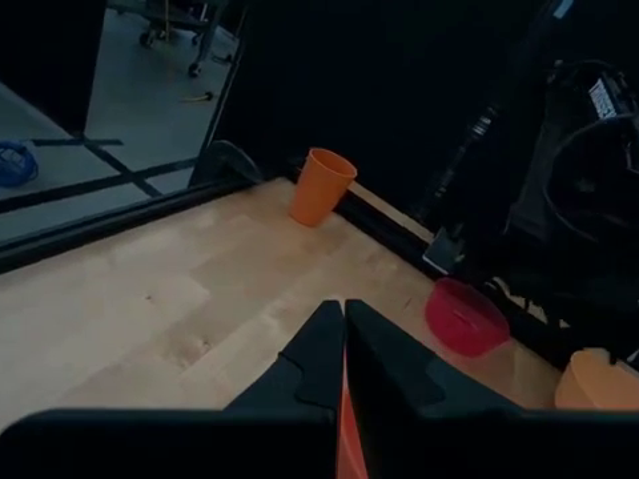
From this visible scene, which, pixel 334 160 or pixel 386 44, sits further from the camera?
pixel 386 44

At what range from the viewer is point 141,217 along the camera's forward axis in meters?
0.501

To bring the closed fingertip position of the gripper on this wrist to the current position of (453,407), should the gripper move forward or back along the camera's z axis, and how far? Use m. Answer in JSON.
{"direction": "back", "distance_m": 0.053}

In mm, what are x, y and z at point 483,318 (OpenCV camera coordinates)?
(237, 115, 631)

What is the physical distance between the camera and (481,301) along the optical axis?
654 mm

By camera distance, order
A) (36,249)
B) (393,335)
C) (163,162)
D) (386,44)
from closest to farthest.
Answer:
(393,335), (36,249), (386,44), (163,162)

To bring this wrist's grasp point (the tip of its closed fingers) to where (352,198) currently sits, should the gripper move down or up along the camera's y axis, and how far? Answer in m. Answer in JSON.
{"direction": "up", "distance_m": 0.097}

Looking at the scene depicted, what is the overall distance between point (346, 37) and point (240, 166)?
52.7 centimetres

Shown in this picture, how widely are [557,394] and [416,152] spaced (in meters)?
0.593

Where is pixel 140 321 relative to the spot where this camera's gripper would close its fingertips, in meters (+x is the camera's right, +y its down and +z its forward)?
(-0.173, 0.056, 0.284)

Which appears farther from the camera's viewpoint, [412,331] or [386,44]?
[386,44]

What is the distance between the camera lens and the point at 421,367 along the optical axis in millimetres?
68

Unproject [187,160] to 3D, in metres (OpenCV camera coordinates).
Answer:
(-0.784, -0.467, 2.511)

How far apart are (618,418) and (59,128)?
2580 mm

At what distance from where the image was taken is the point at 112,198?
1.900 metres

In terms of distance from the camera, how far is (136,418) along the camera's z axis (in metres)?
0.033

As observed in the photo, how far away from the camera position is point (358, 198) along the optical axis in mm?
837

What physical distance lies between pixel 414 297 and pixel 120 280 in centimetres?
42.7

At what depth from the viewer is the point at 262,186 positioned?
730mm

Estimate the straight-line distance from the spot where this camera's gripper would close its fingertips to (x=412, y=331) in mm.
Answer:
503

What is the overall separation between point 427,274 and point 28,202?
1597 millimetres

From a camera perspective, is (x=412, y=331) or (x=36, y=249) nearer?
(x=36, y=249)

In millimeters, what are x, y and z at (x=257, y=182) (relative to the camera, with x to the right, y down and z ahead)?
(-102, -92, 704)

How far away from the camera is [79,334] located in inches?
13.90

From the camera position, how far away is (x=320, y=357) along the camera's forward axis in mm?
71

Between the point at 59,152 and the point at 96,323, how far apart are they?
1987 mm

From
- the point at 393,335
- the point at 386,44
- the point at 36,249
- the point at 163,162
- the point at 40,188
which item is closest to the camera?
the point at 393,335
